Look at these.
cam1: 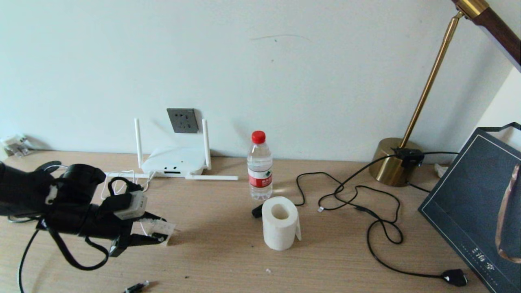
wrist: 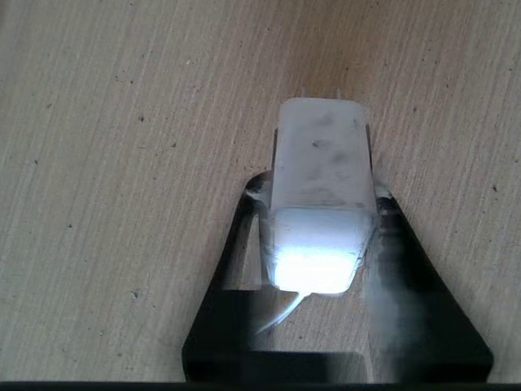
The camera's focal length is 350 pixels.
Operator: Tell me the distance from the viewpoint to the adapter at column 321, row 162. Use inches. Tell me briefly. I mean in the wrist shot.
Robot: Close to 4 in.
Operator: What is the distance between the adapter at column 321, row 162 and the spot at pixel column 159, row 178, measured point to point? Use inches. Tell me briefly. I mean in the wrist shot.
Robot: ~4 in
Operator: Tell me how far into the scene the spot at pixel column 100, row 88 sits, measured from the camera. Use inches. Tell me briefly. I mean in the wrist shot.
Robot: 8 in from the camera.
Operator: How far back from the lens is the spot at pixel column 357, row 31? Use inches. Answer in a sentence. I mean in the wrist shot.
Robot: The depth is 6 in.
